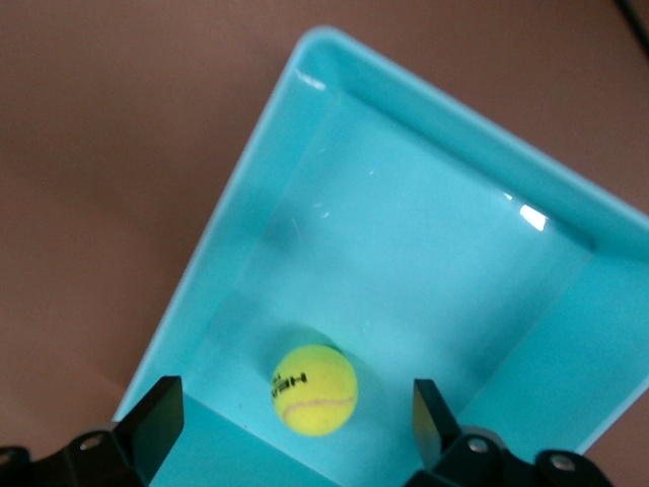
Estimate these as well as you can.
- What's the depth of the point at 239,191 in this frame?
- 22.6 cm
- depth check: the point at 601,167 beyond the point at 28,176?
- no
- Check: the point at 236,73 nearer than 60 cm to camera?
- yes
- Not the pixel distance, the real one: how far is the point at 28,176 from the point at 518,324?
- 39.9 cm
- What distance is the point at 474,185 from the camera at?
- 27.1 cm
